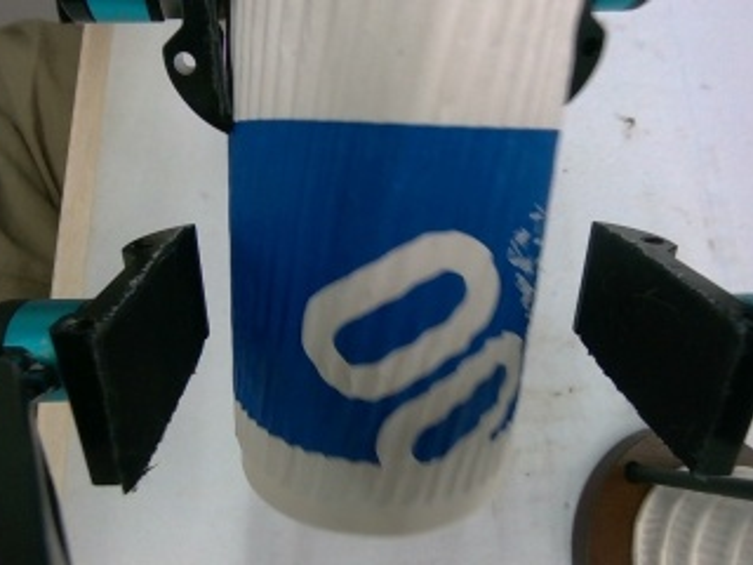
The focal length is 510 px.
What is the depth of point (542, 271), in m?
0.24
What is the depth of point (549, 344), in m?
0.23
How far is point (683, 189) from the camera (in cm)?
26.3
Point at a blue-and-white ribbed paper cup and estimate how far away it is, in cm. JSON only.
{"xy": [401, 95], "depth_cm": 6.2}
